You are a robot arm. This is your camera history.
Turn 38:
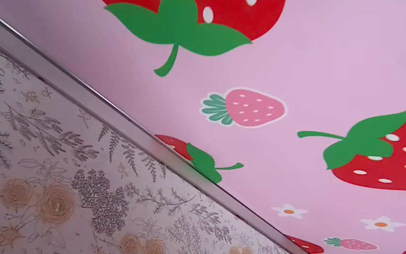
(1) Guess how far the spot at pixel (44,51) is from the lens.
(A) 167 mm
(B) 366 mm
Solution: B
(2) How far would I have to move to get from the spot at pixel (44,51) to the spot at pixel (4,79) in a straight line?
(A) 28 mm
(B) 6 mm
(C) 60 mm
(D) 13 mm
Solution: C
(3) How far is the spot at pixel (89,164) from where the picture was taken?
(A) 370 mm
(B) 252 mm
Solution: A
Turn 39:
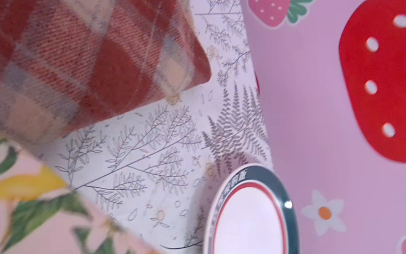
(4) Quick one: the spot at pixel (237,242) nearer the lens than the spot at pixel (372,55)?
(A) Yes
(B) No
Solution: A
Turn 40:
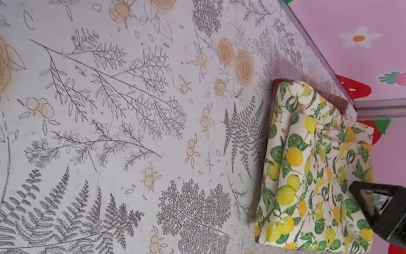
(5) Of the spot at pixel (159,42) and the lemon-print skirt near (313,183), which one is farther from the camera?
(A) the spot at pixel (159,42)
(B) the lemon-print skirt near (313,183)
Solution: B
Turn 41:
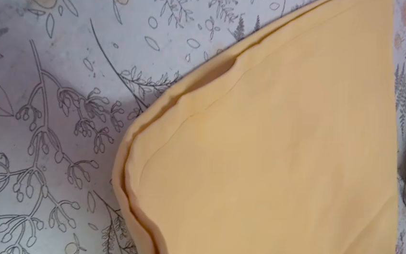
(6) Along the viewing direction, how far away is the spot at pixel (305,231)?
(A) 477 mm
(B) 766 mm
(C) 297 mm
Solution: C
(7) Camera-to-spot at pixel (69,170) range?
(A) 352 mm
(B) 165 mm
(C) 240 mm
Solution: B
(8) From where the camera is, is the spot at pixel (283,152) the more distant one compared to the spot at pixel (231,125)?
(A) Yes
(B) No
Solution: A
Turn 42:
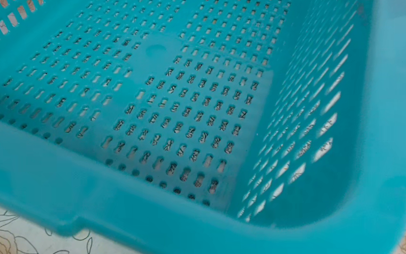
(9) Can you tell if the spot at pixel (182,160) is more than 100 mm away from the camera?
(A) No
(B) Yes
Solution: B
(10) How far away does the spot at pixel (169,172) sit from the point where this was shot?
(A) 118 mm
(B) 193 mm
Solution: B
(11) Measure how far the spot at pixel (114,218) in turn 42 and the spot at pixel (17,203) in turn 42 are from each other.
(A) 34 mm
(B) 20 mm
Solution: B
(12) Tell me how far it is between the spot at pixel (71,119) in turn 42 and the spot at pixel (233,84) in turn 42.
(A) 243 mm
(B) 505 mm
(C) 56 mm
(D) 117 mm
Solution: D
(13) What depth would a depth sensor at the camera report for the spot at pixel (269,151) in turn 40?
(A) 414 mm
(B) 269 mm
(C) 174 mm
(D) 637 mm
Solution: A
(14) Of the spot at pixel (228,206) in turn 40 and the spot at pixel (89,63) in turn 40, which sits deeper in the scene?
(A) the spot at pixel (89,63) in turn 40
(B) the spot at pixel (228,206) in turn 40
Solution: B
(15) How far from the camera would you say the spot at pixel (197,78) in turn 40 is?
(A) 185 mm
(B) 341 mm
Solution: B
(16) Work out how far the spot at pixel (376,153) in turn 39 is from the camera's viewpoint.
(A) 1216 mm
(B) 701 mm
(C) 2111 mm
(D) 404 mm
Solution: D
